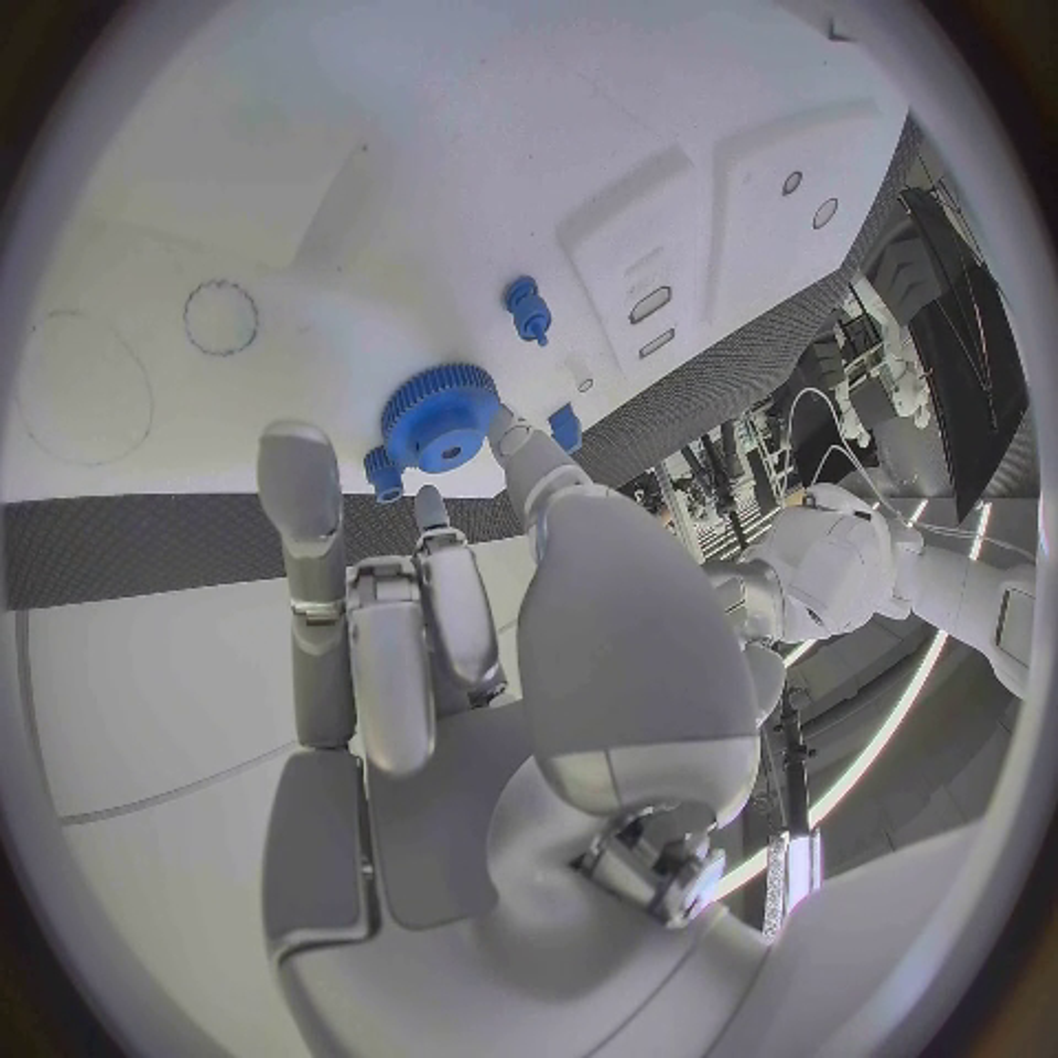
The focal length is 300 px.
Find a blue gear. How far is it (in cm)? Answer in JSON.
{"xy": [439, 419], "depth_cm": 13.0}
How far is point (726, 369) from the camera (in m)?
0.26
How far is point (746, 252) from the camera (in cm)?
10.5
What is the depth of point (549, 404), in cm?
19.2
